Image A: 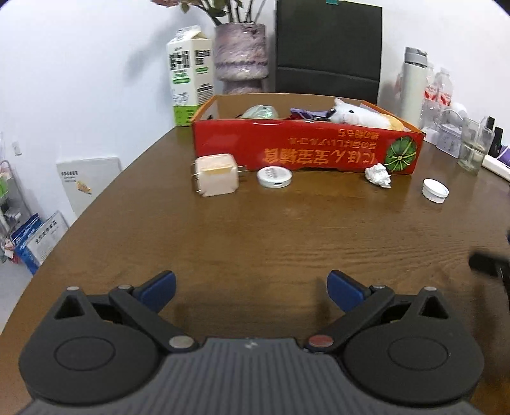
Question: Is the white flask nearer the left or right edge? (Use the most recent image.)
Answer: Right

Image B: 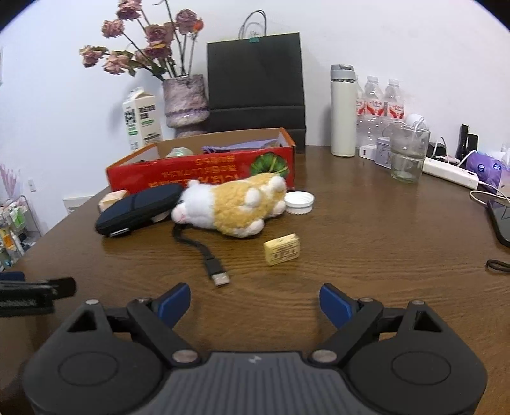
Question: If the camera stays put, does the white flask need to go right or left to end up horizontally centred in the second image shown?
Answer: Left

